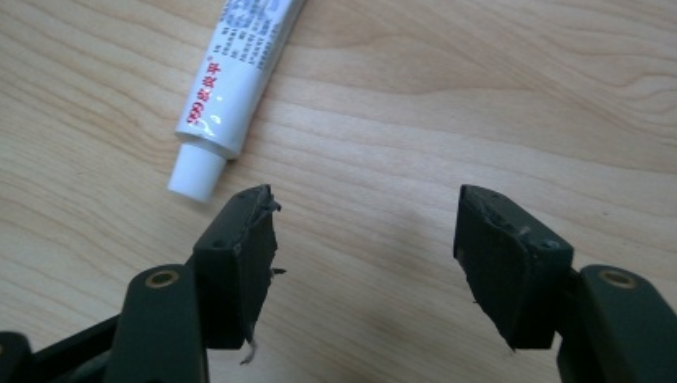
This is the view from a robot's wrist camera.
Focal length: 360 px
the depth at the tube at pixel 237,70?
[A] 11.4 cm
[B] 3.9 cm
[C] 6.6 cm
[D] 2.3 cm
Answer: [A] 11.4 cm
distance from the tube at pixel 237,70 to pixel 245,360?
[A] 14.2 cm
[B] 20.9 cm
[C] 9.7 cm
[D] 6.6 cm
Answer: [C] 9.7 cm
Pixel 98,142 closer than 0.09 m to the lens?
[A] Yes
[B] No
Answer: [B] No
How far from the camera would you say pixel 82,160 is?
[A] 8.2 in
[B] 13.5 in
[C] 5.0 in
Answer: [C] 5.0 in
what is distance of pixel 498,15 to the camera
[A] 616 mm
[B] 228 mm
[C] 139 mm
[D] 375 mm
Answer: [C] 139 mm
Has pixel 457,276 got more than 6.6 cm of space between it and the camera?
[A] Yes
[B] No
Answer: [A] Yes
